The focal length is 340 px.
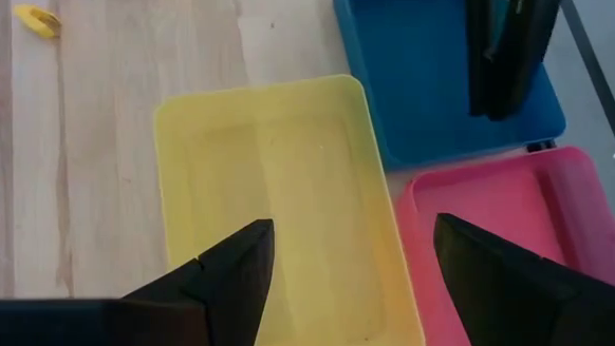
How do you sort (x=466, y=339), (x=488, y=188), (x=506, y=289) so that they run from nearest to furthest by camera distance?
(x=506, y=289)
(x=466, y=339)
(x=488, y=188)

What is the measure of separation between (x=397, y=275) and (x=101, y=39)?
15.44 inches

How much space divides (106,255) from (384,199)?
0.263 metres

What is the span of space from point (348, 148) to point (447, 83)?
0.148 meters

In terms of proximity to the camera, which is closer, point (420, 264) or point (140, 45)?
point (420, 264)

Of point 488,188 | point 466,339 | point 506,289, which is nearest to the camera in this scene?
point 506,289

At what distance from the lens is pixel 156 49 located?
1.240 feet

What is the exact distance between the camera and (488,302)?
0.248 ft

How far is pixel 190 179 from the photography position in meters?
0.345

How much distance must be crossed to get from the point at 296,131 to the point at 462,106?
0.198 m

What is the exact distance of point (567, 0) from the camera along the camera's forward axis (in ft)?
4.860

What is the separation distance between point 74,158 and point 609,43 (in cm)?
199.5

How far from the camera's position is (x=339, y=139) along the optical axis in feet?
1.215

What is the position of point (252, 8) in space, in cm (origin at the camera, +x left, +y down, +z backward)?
(6.5, -19.2, -39.9)

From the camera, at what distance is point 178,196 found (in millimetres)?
321

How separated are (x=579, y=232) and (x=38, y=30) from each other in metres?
0.591

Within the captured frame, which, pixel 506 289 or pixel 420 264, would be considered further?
pixel 420 264

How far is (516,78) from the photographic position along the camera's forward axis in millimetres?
286

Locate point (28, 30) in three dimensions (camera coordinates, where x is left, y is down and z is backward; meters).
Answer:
(0.297, -0.152, -0.370)

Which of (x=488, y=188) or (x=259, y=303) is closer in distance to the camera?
(x=259, y=303)

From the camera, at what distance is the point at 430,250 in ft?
1.141

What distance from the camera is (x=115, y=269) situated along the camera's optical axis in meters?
0.323

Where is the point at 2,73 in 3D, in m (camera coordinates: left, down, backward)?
(0.311, -0.102, -0.358)
